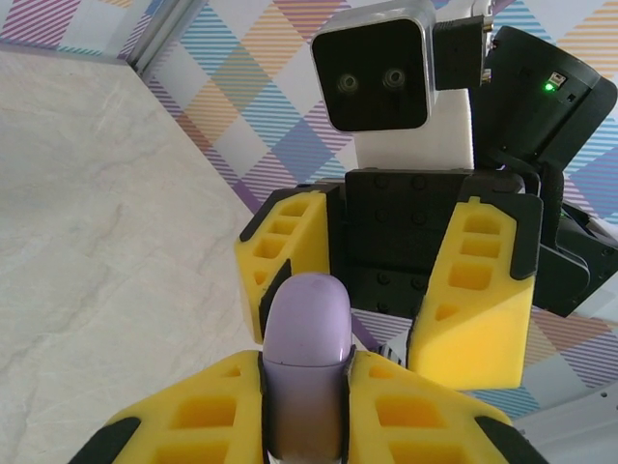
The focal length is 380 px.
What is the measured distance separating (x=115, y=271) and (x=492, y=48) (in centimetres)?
39.2

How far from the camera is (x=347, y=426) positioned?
3.04 inches

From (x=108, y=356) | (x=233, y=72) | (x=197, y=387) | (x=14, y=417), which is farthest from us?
(x=233, y=72)

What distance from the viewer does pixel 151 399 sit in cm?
6.6

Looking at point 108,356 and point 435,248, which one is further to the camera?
point 108,356

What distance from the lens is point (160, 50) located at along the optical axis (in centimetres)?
71.1

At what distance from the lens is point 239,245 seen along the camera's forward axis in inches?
5.39

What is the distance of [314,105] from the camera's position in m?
0.672

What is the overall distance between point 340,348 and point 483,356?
0.044m

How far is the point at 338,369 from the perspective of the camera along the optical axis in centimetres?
7.7

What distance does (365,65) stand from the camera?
140 millimetres

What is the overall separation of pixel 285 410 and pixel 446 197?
0.362 ft

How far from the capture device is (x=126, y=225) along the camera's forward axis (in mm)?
453

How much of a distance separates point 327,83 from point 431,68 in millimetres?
39

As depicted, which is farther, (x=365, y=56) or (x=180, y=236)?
(x=180, y=236)

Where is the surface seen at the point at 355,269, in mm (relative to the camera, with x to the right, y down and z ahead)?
(25, 17, 181)

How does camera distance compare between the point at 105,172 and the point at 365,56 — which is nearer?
the point at 365,56

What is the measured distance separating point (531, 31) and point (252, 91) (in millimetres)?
445

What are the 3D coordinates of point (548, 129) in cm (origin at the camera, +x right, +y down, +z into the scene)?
(12.8, -5.4, 19.6)

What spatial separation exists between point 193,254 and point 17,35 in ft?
1.257

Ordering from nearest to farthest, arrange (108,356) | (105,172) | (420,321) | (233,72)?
(420,321) → (108,356) → (105,172) → (233,72)

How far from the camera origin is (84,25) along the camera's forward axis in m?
0.579

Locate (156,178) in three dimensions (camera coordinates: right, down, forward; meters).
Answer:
(-0.212, -0.079, 0.547)
